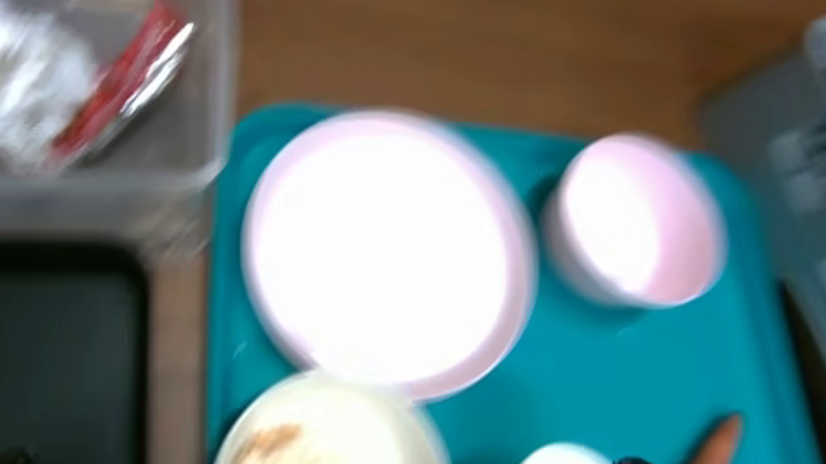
Q: How wide should I open the fingers to get around the smooth white cup at (x=631, y=219)? A rough figure will do.
A: Roughly 5 inches
Q: Camera-to-teal tray at (x=619, y=378) range? A rough figure will do.
A: Roughly 16 inches
